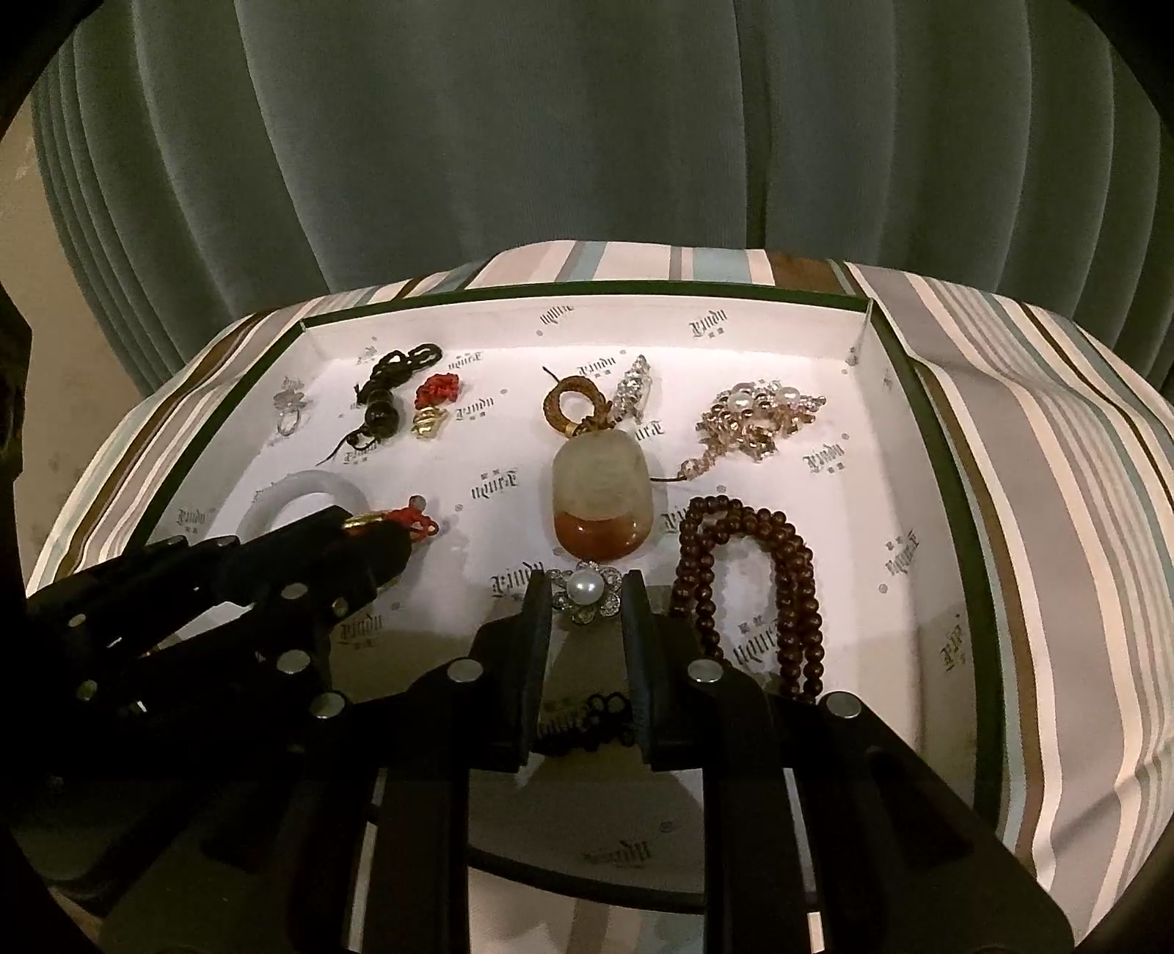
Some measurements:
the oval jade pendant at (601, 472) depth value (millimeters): 149
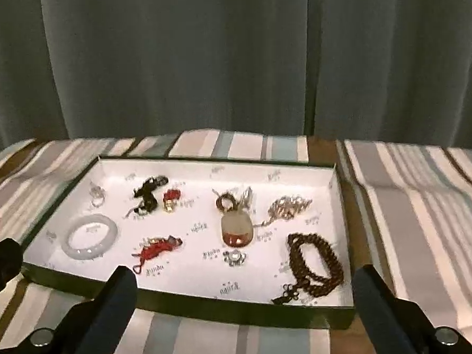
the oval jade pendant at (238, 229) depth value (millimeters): 336
